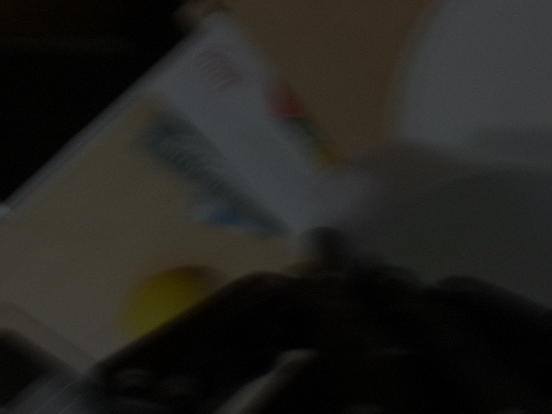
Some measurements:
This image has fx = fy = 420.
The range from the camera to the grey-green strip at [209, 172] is 36.4 centimetres.
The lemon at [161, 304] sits 35.1 centimetres from the camera.
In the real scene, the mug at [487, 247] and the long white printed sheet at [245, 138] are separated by 21.2 centimetres, point to point.
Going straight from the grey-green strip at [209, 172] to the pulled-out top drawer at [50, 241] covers 15.0 centimetres.
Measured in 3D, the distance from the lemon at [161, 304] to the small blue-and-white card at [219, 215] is 9.2 centimetres.
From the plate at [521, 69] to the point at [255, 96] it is 21.5 centimetres.
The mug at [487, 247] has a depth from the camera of 20.6 centimetres.
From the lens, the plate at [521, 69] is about 34.6 centimetres away.
